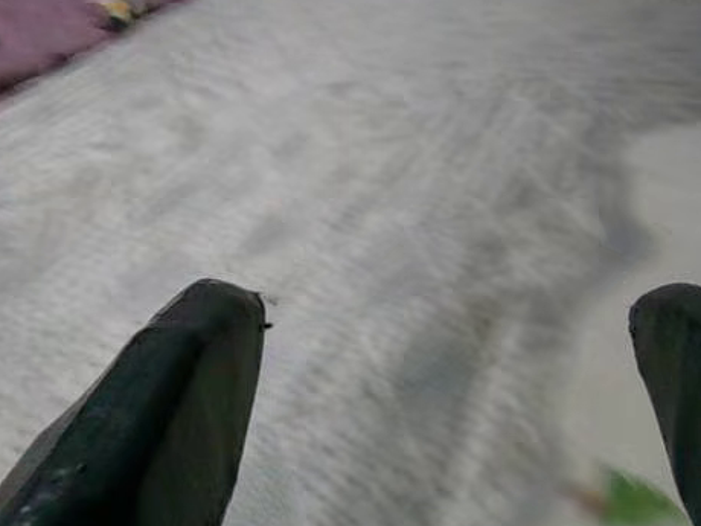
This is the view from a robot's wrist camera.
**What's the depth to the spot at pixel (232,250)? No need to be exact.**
67 cm.

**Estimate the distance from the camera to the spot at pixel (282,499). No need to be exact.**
46 cm.

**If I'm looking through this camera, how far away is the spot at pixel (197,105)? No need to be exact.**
93 cm.

